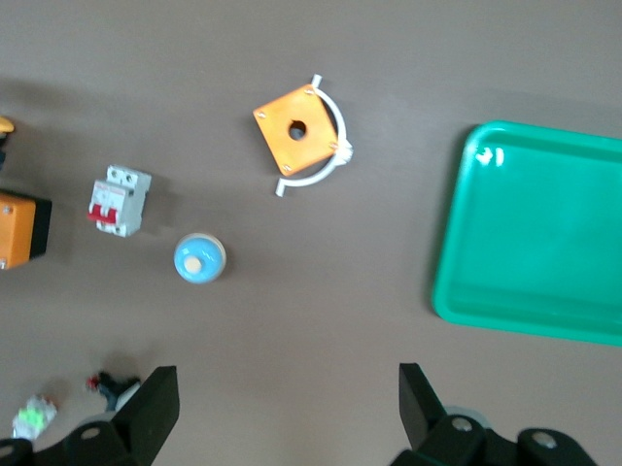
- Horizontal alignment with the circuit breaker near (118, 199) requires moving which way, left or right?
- Should be left.
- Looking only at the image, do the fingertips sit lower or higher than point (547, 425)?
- The fingertips are higher in the image.
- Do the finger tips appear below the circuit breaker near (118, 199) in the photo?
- Yes.
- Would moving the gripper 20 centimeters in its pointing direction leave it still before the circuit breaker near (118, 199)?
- Yes.
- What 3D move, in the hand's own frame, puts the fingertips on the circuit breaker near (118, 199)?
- It's 20.8 centimeters left, 6.9 centimeters up and 27.2 centimeters forward in the gripper's frame.
